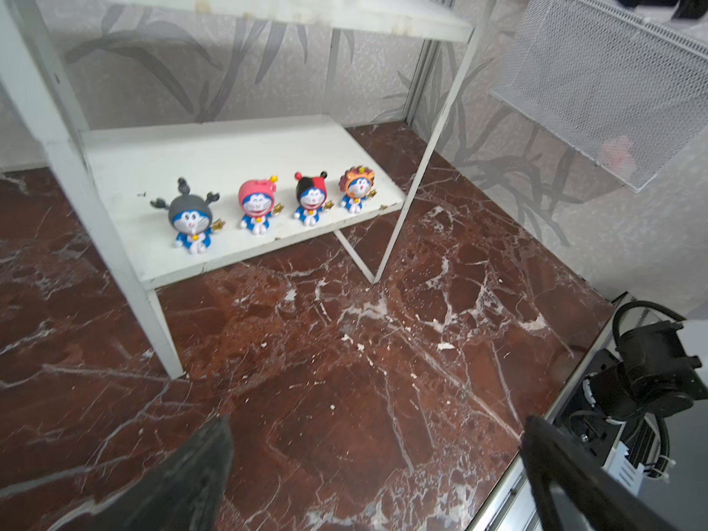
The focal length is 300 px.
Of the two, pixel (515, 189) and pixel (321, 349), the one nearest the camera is pixel (321, 349).
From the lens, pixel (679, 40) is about 17 in away.
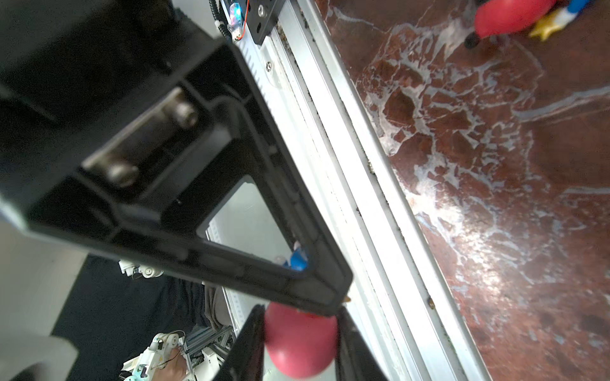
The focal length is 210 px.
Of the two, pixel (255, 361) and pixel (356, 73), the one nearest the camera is pixel (255, 361).
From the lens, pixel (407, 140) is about 6 in away.
